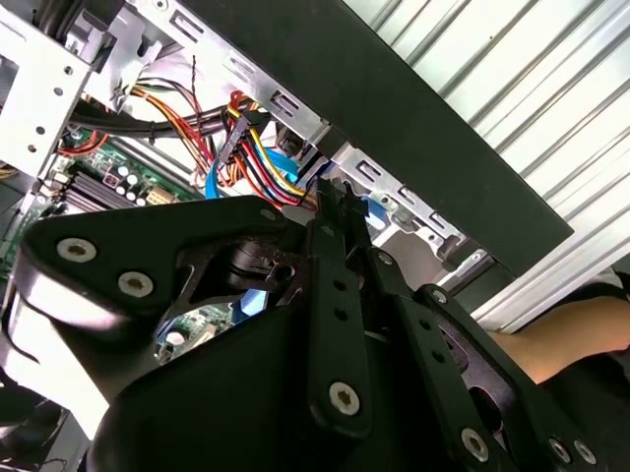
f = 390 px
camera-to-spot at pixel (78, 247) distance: 70 millimetres
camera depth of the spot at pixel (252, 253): 107 millimetres
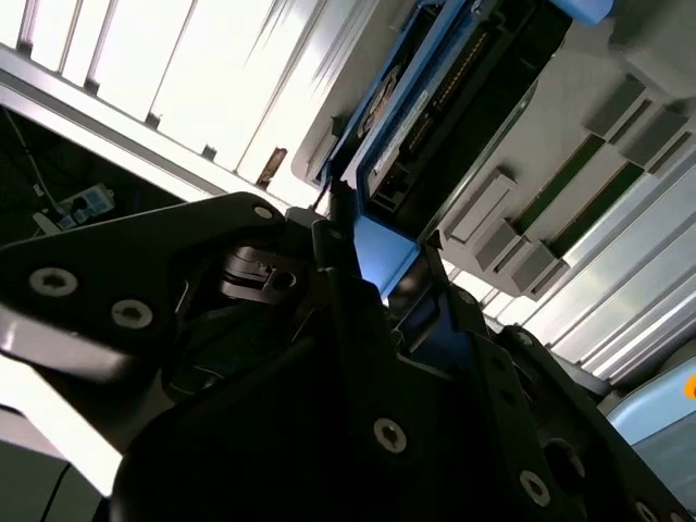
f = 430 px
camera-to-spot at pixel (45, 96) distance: 268 millimetres
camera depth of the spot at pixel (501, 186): 282 millimetres
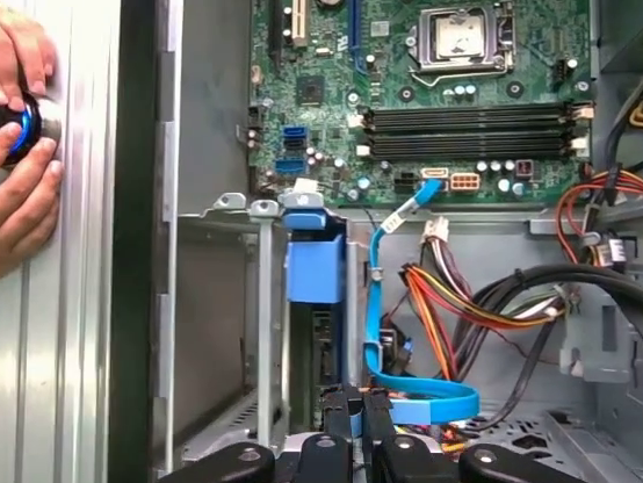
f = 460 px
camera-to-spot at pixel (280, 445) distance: 207 millimetres
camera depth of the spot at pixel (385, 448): 114 millimetres
